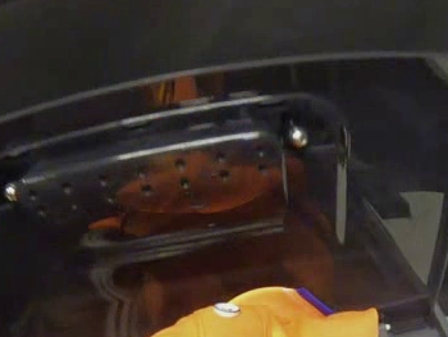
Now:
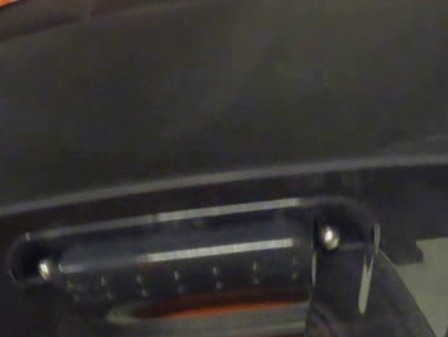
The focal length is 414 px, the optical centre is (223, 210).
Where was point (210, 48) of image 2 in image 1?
[178, 6]
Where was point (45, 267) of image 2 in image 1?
[12, 189]
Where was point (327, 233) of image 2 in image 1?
[294, 132]
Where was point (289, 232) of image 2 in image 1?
[256, 127]
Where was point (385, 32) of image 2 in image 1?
out of view
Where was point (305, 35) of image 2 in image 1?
out of view
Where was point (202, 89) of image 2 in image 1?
[172, 46]
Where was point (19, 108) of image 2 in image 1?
out of view
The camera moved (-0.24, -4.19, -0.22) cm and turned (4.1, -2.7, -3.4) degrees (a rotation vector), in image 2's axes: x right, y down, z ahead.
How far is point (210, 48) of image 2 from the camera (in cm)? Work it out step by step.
In image 1: (178, 6)
Lens distortion: too large to triangulate
Estimated depth ≈ 66.7 cm
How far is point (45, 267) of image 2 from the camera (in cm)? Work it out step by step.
In image 1: (12, 189)
Lens distortion: too large to triangulate
Estimated depth ≈ 21.3 cm
